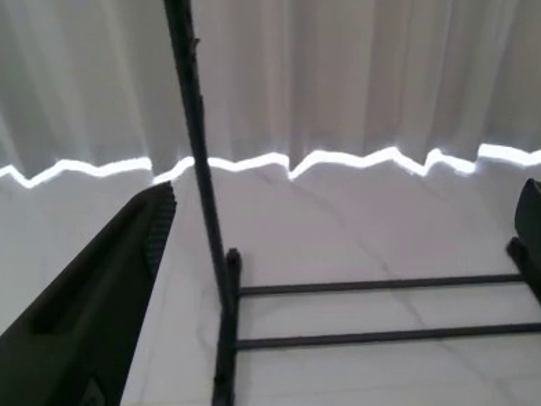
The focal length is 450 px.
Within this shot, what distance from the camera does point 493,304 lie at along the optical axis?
96.7cm

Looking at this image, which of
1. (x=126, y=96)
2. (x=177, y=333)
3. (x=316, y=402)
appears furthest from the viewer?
(x=126, y=96)

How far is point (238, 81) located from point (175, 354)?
2.570 feet

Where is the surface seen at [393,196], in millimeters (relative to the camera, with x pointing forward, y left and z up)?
(1318, -376, 21)

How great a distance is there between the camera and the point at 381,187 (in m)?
1.360

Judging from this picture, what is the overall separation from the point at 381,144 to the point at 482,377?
0.817 m

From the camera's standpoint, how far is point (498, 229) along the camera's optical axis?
3.868ft

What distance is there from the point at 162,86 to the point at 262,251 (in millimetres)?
575

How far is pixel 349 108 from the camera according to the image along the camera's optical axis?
1374 mm

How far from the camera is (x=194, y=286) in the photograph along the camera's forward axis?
1.072m

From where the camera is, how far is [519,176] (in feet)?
4.482

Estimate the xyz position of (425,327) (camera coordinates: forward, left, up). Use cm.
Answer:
(93.5, -33.8, -27.0)

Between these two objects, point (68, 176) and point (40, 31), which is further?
point (68, 176)

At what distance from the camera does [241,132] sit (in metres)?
1.426

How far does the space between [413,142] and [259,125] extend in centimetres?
49.6

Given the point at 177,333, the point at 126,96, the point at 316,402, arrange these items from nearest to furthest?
the point at 316,402 < the point at 177,333 < the point at 126,96

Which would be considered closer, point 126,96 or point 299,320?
point 299,320

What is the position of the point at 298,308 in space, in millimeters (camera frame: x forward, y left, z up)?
(998, -67, -236)

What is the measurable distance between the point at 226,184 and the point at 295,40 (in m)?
0.470

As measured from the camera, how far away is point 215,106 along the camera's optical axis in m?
1.368

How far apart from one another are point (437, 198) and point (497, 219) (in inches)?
6.99

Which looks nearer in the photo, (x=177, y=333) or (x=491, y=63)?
(x=177, y=333)

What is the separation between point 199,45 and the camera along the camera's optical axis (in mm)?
1259
